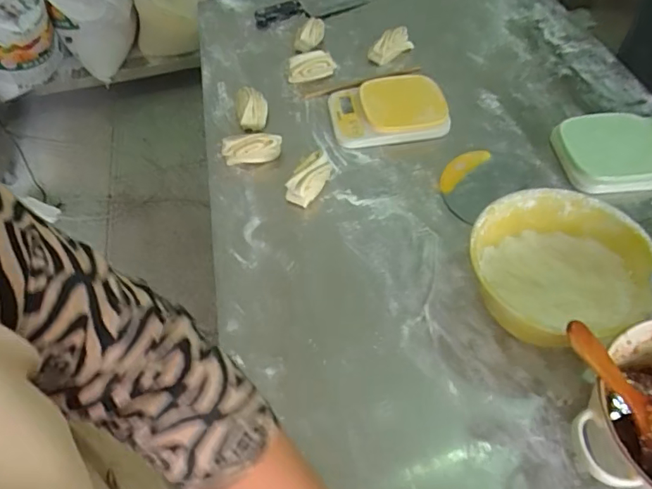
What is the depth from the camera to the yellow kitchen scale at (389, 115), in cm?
86.4
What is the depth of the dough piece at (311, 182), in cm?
76.6
